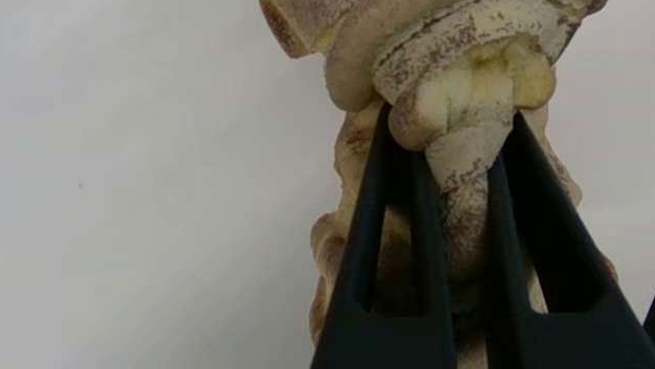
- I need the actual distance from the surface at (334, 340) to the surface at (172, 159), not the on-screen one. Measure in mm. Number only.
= 143
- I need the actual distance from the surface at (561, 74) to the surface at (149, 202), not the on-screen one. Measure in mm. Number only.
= 137
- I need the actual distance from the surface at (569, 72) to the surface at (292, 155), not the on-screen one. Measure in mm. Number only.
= 94
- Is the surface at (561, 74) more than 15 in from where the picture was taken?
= no
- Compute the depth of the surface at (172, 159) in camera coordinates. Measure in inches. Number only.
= 8.3
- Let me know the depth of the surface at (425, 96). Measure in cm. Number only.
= 9.6
